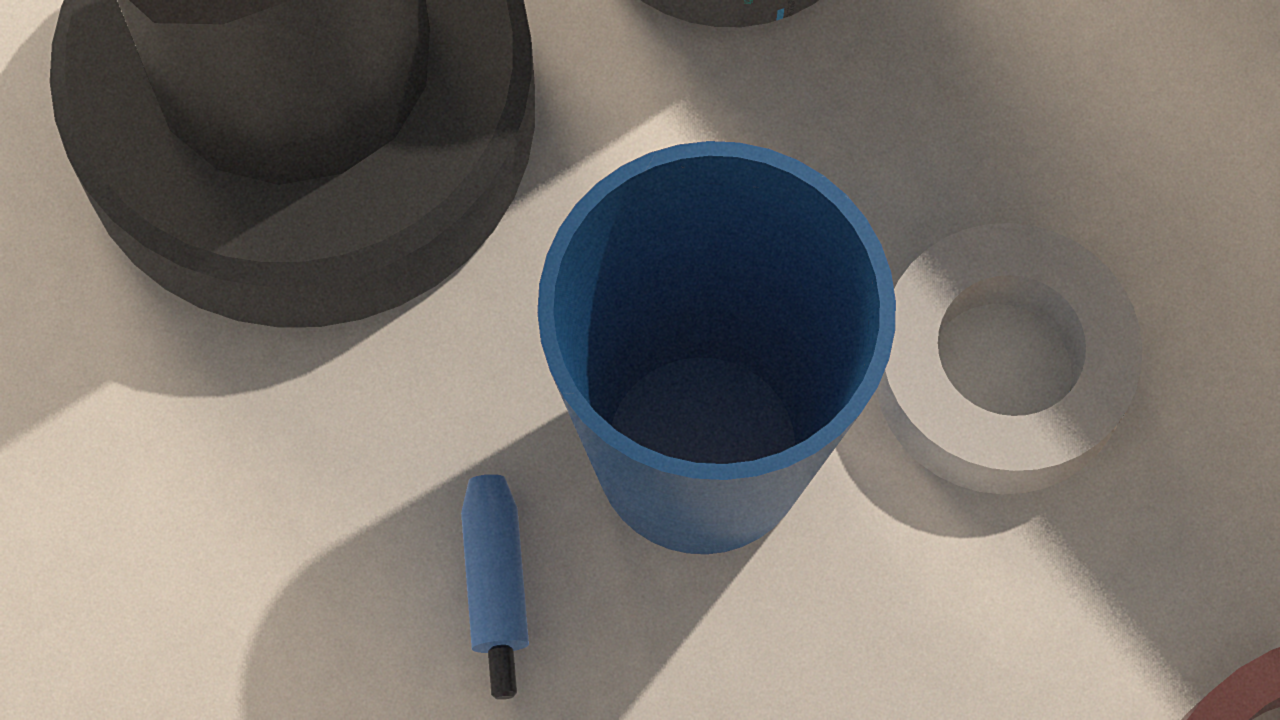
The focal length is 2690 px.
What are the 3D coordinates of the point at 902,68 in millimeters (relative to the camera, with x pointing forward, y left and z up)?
(621, -61, 67)

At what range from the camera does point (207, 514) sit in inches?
23.11

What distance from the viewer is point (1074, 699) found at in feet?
1.889

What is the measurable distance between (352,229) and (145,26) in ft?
0.239

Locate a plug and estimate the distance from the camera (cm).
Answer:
[494,578], 57.0 cm

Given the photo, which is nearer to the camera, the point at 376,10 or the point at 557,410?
the point at 376,10

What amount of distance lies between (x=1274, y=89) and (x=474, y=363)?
0.195 metres

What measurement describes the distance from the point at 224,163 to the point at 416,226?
43mm

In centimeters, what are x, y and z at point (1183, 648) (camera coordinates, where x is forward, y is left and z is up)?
(57.9, -11.7, -6.2)

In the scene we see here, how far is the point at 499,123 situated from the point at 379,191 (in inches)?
1.18

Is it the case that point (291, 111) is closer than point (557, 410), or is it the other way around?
point (291, 111)

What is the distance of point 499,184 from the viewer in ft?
1.924

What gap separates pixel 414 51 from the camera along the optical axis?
560 mm

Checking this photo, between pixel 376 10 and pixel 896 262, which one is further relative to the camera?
pixel 896 262

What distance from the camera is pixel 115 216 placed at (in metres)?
0.574

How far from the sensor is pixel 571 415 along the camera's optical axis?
510 mm

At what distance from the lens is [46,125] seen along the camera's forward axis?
0.615 m

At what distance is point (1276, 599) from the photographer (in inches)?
22.95
